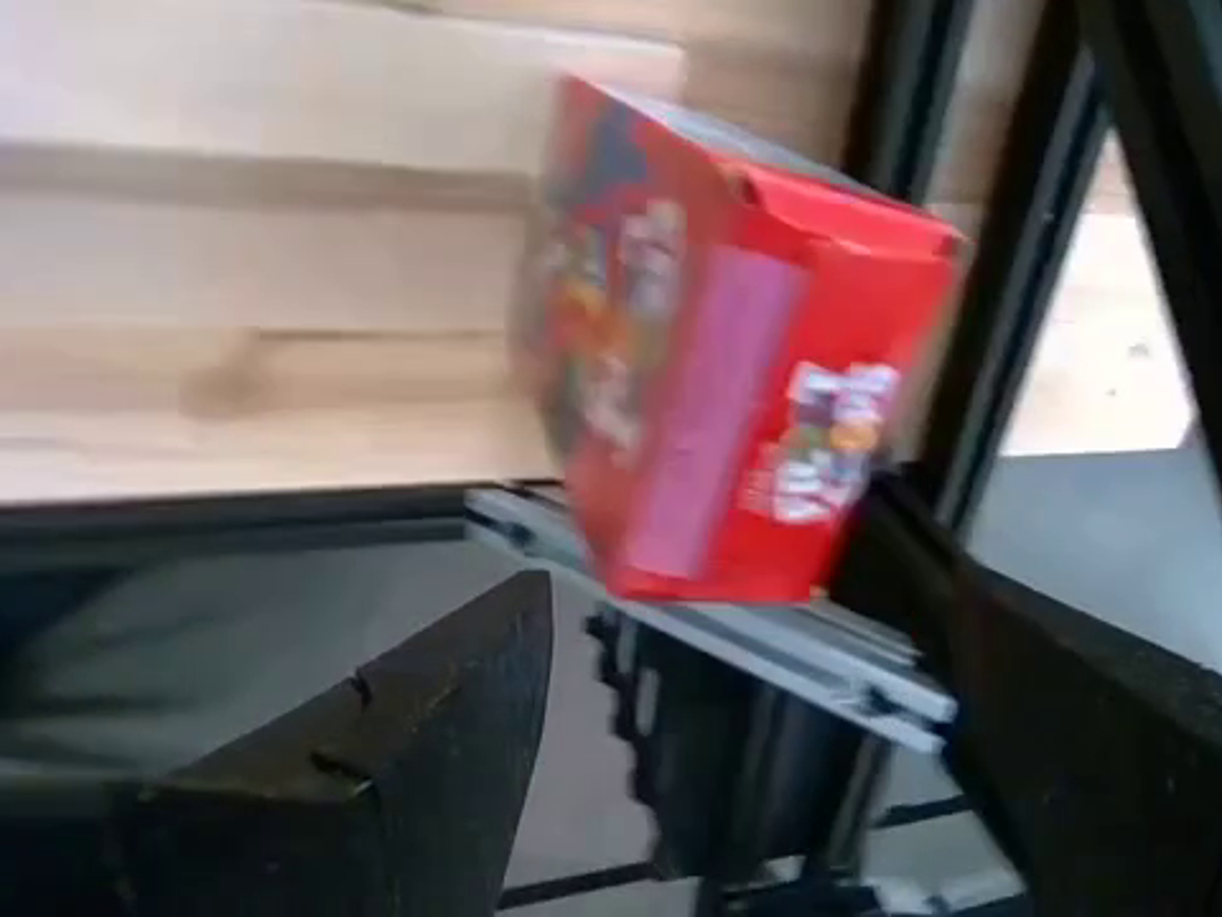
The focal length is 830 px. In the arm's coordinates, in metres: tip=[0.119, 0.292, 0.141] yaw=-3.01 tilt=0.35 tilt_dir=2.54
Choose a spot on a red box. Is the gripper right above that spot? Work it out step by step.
Red box: at (737, 281)
Spot straight below the gripper: (707, 493)
Offset right in the picture ≈ 0.005 m
Offset up in the picture ≈ 0.032 m
Picture right, in the arm's axes = (cos(yaw), sin(yaw)) = (cos(-3.01), sin(-3.01)) = (-0.991, -0.131)
Picture up, in the arm's axes = (-sin(yaw), cos(yaw)) = (0.131, -0.991)
Move = offset right × picture right + offset up × picture up = 0.005 × (-0.991, -0.131) + 0.032 × (0.131, -0.991) = (-0.001, -0.032) m
New position = tip + move = (0.119, 0.292) + (-0.001, -0.032) = (0.118, 0.260) m
Length of the move = √((-0.001)² + (-0.032)²) = 0.032 m
Lined up (within 0.02 m)? 0.032 ≥ 0.02, so no
